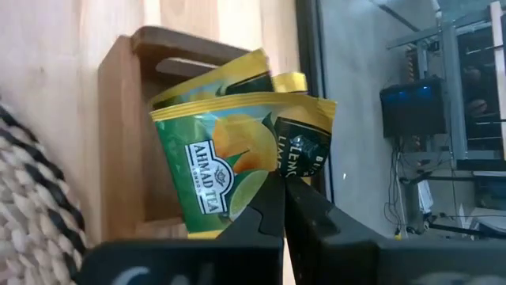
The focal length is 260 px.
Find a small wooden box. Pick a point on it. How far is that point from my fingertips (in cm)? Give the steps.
Where the fingertips would meet: at (276, 183), depth ≈ 10.9 cm
Small wooden box: at (137, 72), depth ≈ 11.3 cm
Ahead = object depth − fingertip depth = 11.3 − 10.9 = 0.4 cm
Right of the fingertips ≈ -6.0 cm
Down from the fingertips ≈ -4.8 cm
Straight-line distance = √(ahead² + right² + down²) = √(0.4² + (-6.0)² + (-4.8)²) = 7.7 cm
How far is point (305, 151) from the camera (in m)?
0.10
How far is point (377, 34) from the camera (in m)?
2.36
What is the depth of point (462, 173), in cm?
244.6
